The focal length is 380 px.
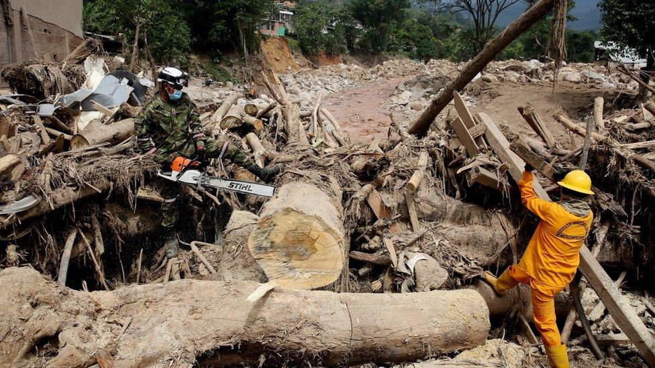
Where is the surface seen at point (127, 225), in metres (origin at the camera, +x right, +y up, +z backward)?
(-2.52, -0.53, -4.81)

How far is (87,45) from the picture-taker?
33.4 ft

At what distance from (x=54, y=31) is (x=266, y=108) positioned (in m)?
9.85

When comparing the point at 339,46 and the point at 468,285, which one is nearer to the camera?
the point at 468,285

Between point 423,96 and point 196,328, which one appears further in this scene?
point 423,96

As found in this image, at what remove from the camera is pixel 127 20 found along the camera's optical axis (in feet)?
52.1

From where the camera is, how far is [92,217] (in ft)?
14.4

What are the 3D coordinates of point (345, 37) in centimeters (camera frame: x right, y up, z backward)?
(174, 1433, -3731)

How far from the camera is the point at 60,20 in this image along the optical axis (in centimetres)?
1237

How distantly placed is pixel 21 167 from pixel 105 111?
2.19 m

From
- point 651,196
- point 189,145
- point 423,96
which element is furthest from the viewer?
point 423,96

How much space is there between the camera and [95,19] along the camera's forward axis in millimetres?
17328

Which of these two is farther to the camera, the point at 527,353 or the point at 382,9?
the point at 382,9

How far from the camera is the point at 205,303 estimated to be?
2.68 meters

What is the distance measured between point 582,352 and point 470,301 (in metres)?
1.52

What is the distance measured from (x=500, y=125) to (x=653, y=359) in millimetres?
3409

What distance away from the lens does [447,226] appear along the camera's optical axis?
458 cm

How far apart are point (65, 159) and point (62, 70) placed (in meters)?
4.87

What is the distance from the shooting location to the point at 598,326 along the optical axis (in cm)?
400

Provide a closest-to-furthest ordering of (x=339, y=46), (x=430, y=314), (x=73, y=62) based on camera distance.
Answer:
(x=430, y=314) < (x=73, y=62) < (x=339, y=46)

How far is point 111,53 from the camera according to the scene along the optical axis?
15453 mm

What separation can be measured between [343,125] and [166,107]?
979 cm

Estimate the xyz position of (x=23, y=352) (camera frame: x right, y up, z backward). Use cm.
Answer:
(-172, -96, -216)
